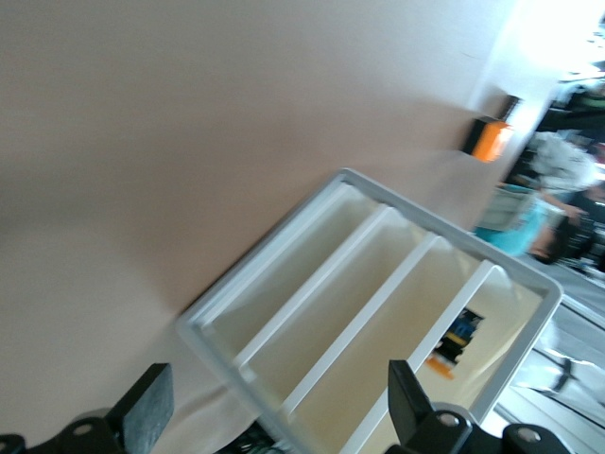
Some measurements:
The depth of the point at (476, 68) is 64.7 centimetres.
Measured from the camera, the point at (476, 167) is 101.5 centimetres away.
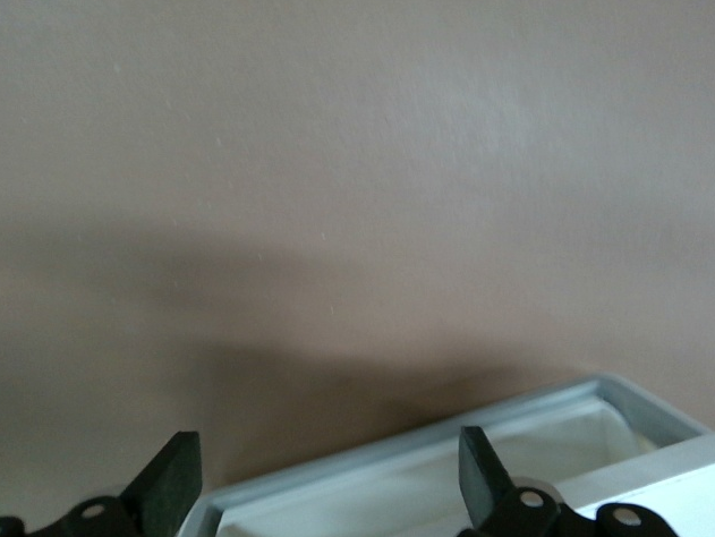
The depth of the point at (538, 313) is 27.7 centimetres.
Measured from the camera, the point at (39, 330) is 26.0 centimetres away.
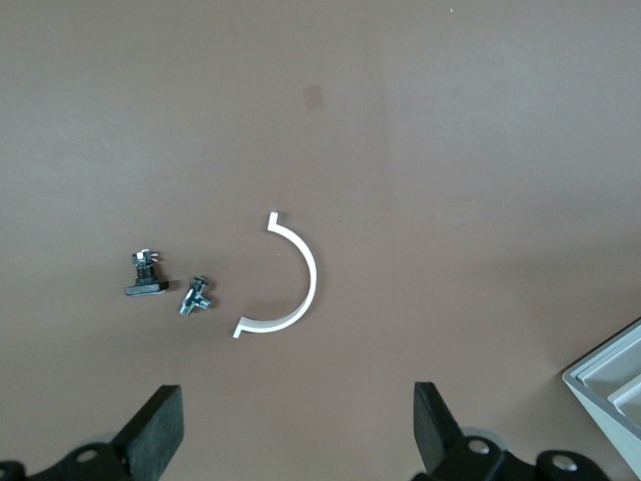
The depth of the point at (245, 201) is 56.2 centimetres.
Measured from the camera, the point at (130, 220) is 56.8 centimetres away.
